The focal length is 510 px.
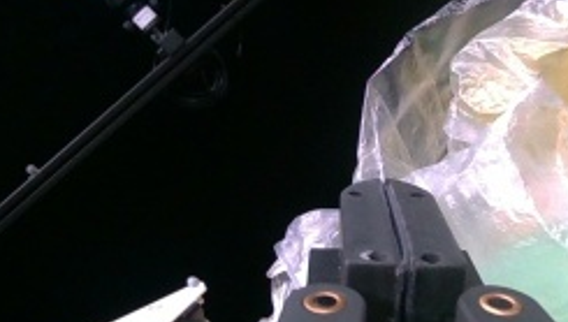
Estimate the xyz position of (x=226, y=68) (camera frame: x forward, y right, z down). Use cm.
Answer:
(105.2, -11.5, -18.8)

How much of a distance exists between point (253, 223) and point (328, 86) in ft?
1.144

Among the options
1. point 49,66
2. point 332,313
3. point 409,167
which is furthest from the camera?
point 49,66

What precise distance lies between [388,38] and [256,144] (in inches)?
15.47

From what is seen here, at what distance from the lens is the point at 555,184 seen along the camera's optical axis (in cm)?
13.5

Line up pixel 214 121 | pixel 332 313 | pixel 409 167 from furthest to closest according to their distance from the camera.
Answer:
pixel 214 121
pixel 409 167
pixel 332 313

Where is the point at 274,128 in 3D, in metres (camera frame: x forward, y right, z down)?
(1.115, -0.017, -0.070)

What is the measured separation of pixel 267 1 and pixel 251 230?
49.3 cm

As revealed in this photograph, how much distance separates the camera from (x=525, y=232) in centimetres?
13.2

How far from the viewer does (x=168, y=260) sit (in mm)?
1093

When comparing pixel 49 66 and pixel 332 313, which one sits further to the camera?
pixel 49 66

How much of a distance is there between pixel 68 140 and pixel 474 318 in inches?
39.46

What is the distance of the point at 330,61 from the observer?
1.124 meters

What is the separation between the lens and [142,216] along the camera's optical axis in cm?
105.5

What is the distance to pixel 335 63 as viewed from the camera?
1.129 metres

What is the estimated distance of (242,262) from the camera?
1147 millimetres

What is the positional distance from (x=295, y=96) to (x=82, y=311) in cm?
62.9

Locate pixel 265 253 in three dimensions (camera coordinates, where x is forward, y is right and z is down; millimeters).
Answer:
(1161, -40, 214)

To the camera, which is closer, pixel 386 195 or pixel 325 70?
pixel 386 195

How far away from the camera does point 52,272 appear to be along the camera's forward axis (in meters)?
1.014

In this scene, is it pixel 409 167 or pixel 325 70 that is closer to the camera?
pixel 409 167

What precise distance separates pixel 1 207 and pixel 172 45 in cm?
42.0

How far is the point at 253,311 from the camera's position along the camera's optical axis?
1.174 meters
